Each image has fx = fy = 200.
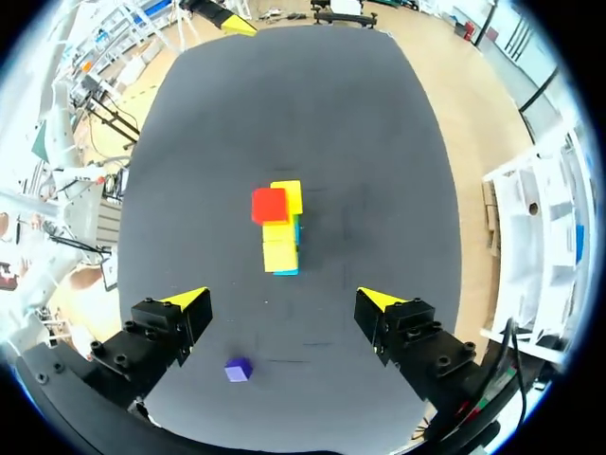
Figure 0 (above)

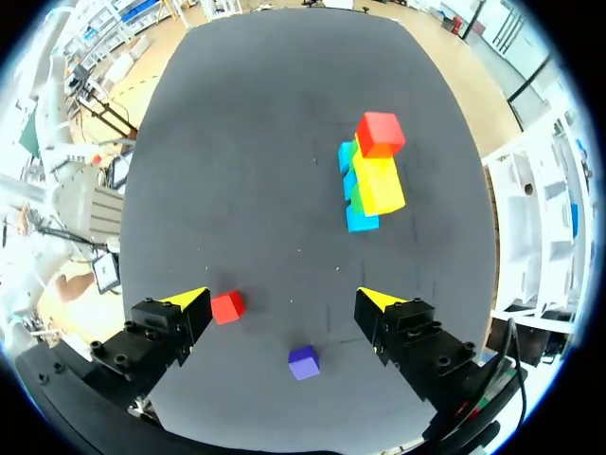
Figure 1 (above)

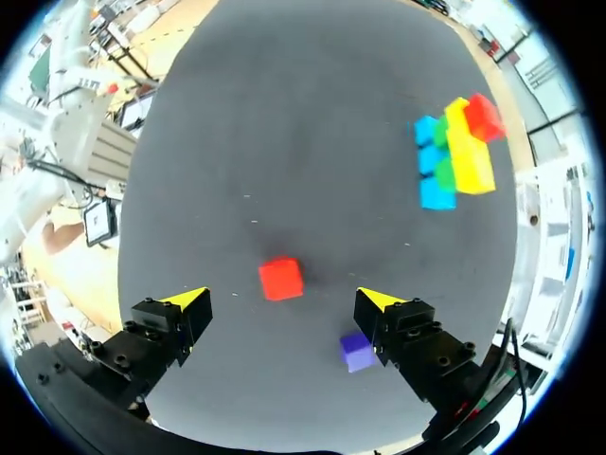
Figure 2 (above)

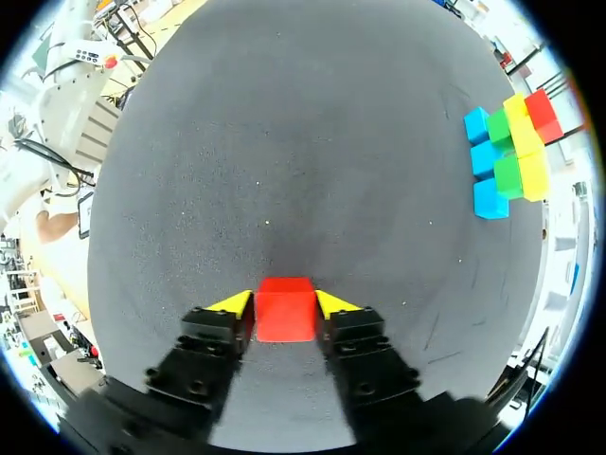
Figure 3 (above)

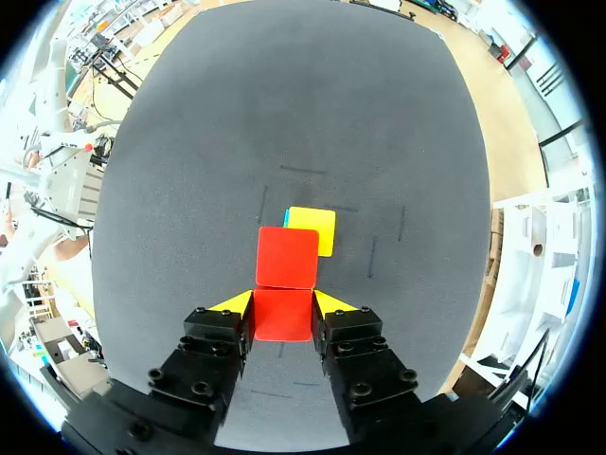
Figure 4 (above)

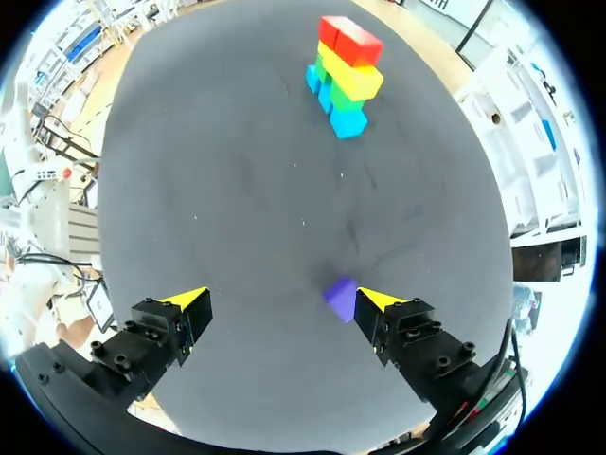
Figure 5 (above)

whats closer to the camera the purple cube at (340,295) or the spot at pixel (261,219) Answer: purple cube at (340,295)
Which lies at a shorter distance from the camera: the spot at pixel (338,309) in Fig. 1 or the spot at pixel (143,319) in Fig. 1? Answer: spot at pixel (143,319) in Fig. 1
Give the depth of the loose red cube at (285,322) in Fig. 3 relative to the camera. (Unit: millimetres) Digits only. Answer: 95
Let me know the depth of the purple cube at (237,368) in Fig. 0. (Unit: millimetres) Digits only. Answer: 232
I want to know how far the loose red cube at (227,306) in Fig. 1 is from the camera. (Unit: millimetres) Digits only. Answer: 203
